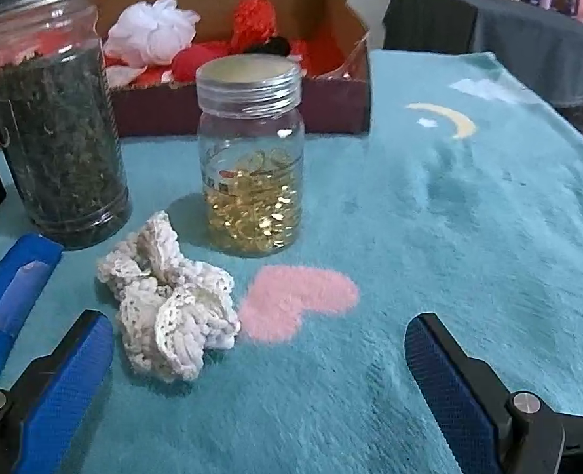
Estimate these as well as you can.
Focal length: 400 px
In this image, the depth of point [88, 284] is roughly 6 inches.
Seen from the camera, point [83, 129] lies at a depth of 6 inches.
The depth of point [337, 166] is 9 inches.
